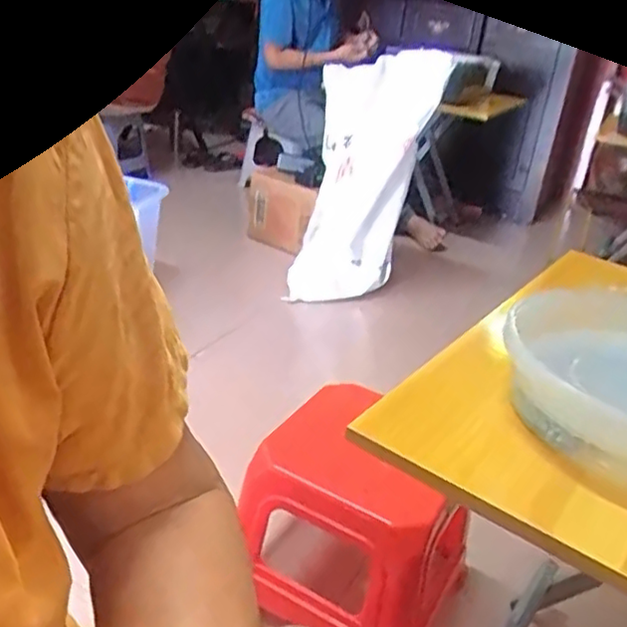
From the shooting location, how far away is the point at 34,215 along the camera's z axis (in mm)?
208

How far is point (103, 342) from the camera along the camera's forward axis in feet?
0.801

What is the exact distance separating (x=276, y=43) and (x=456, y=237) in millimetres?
1010

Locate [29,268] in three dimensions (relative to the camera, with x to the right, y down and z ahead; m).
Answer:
(-0.089, -0.014, 0.205)

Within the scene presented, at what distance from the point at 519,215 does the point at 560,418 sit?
205.9cm

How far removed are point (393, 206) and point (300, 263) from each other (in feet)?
1.049

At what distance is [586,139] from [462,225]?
0.832 meters

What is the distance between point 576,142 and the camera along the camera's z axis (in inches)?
104.82

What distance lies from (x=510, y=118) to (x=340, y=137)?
3.917 feet

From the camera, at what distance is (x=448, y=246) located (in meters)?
2.078

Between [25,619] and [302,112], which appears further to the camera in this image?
[302,112]

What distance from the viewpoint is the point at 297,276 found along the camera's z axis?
187.0 cm

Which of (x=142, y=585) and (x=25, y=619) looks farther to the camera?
(x=142, y=585)

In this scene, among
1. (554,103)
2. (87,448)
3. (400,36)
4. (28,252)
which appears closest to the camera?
(28,252)

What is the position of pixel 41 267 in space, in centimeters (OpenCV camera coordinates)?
(-8.6, -1.5, 20.7)

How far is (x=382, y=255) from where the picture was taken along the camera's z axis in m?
1.761

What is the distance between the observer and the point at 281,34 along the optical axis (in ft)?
7.902

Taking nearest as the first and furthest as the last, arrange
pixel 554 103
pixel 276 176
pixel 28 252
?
pixel 28 252
pixel 276 176
pixel 554 103

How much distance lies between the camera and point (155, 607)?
25.6 centimetres

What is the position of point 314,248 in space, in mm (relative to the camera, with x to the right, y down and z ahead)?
(4, -185, 1870)

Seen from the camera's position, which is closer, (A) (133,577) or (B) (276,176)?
(A) (133,577)

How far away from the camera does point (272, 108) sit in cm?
240.2

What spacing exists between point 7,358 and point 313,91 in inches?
87.72
